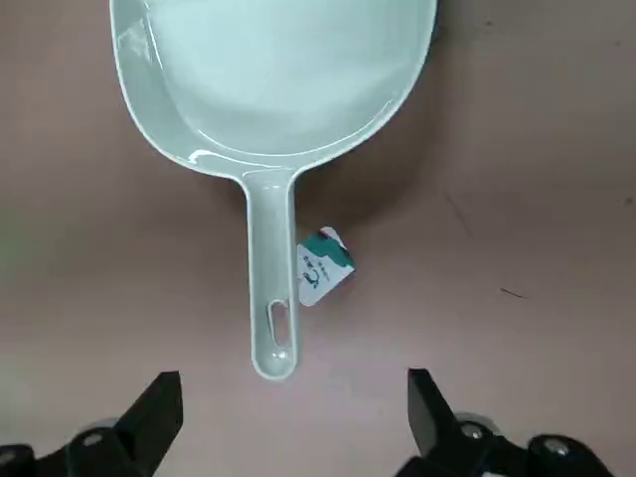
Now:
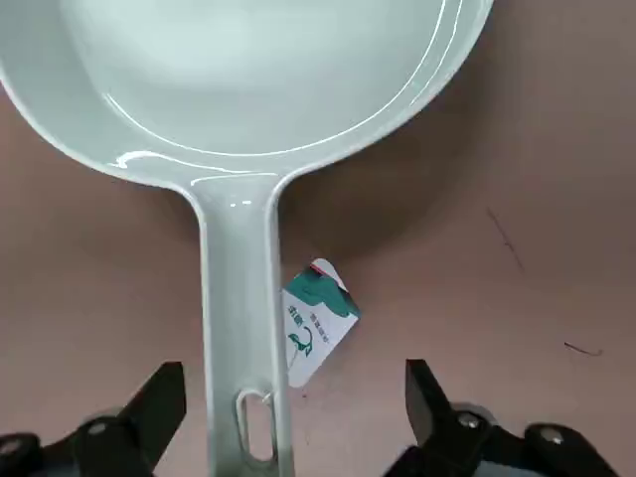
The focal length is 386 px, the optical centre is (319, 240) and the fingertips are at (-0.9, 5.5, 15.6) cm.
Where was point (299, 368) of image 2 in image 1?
[308, 294]
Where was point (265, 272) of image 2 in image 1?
[286, 233]
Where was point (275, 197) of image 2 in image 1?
[291, 184]
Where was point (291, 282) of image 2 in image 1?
[306, 241]
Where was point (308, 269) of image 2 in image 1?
[318, 233]
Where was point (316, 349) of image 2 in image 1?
[321, 284]
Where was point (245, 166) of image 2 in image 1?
[274, 162]
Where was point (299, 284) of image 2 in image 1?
[311, 243]
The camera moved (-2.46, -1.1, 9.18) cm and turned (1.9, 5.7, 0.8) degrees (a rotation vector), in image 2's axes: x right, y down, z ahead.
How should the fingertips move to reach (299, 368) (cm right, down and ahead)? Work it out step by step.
Same point in image 1: (308, 294)
Lens distortion: small
Without the rotation = (308, 294) rotated by (-1.9, -5.7, -0.8) degrees = (270, 308)
Parallax in y = 308 − 368 = -60 px
Pixels from centre = 308 − 240 = 68 px
Depth = (focal length × move down − pixels from centre × move ahead) / parallax = (386 × (-1.1) − 68 × 9.18) / (-60) = (-424.6 − 624.24) / (-60) = -1048.84 / (-60) = 17.5 cm
Right of the camera = (x − centre x) × depth / focal length = (299 − 319) × 17.5 / 386 = -0.9 cm
Down from the camera = (y − centre y) × depth / focal length = (368 − 240) × 17.5 / 386 = 5.8 cm
From the fingertips = (right, down, depth) − fingertips = (-0.9, 5.8, 17.5) − (-0.9, 5.5, 15.6) = (0.0, 0.3, 1.9) cm
Would the fingertips close on that exact spot? no
